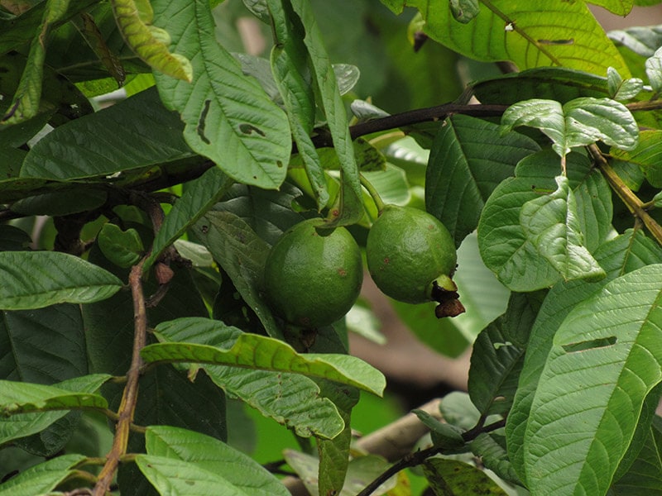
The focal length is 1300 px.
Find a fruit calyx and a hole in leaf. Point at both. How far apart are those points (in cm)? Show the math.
Fruit calyx: pixel (446, 298), depth ≈ 56.2 cm
Hole in leaf: pixel (590, 345), depth ≈ 56.4 cm
Difference across the image ≈ 6.6 cm
Depth difference = 56.4 − 56.2 = 0.2 cm
Total distance = √(difference across the image² + depth difference²) = √(6.6² + 0.2²) = 6.6 cm
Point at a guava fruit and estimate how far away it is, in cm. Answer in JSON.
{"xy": [414, 259], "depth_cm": 55.5}
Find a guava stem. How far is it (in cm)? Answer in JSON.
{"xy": [372, 193], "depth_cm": 59.3}
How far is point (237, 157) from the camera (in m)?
0.473
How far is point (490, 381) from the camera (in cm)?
67.7
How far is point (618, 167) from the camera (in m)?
0.568
